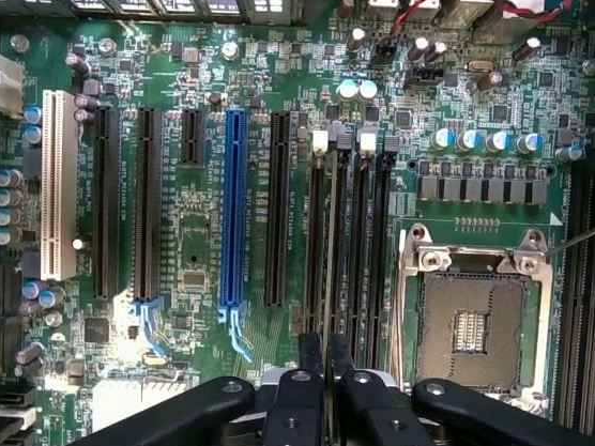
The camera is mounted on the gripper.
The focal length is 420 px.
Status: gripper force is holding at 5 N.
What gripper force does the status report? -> The status reports a gripper force of 5 N.
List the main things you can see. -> Circuit board, expansion slots, memory slots, CPU socket, capacitors, black gripper
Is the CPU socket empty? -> Yes, it's empty
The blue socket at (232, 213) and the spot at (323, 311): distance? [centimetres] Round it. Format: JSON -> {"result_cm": 6}
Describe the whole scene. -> A black gripper reaches in from the bottom edge over a green computer motherboard. The board has a row of long upright slots, many small electronic parts, and a metal-framed processor socket on the right.
